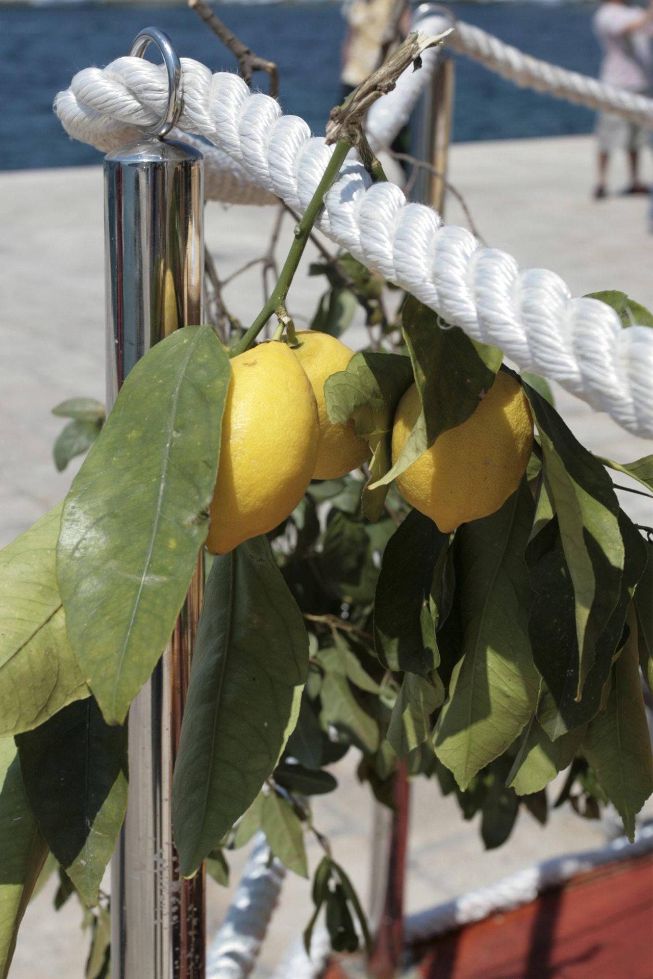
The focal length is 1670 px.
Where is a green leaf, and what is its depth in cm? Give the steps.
Location: (142, 513)
Edges: (107, 719), (189, 328)
Apparent size = sqrt((189 - 107)^2 + (719 - 328)^2) = 400 px
Actual size ≈ 15.5 cm
Distance = focal length * actual size / apparent size = 1670 * 15.5 / 400 = 64.7 cm
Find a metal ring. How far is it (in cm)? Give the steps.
Location: (171, 75)
Edges: (154, 27), (169, 130)
Apparent size = sqrt((169 - 154)^2 + (130 - 27)^2) = 104 px
Actual size ≈ 4.7 cm
Distance = focal length * actual size / apparent size = 1670 * 4.7 / 104 = 75.5 cm
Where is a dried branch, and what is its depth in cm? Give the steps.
Location: (376, 88)
Edges: (326, 140), (449, 28)
Apparent size = sqrt((449 - 326)^2 + (140 - 28)^2) = 166 px
Actual size ≈ 6.9 cm
Distance = focal length * actual size / apparent size = 1670 * 6.9 / 166 = 69.4 cm
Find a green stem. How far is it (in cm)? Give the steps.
Location: (296, 249)
Edges: (233, 356), (347, 143)
Apparent size = sqrt((347 - 233)^2 + (356 - 143)^2) = 242 px
Actual size ≈ 10.2 cm
Distance = focal length * actual size / apparent size = 1670 * 10.2 / 242 = 70.4 cm
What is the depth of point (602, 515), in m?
0.681
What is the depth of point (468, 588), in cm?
74.8
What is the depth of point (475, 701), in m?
0.734
